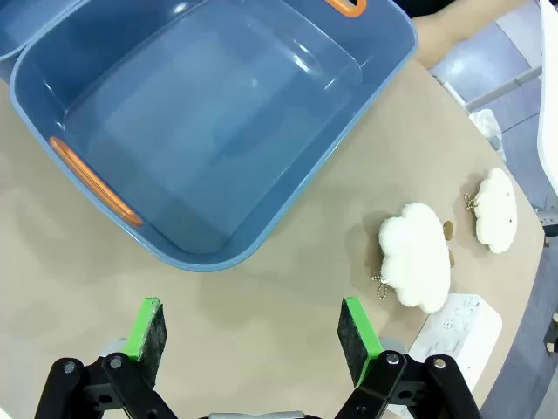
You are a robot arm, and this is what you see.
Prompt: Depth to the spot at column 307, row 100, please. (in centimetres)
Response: around 27.6 cm

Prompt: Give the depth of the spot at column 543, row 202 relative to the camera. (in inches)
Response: around 60.1 in

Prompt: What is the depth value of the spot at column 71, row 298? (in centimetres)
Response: around 20.6 cm

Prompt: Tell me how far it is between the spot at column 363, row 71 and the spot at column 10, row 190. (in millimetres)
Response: around 357 mm

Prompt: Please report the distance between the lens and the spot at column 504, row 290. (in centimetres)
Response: around 32.2 cm

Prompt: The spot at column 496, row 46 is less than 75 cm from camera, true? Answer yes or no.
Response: no

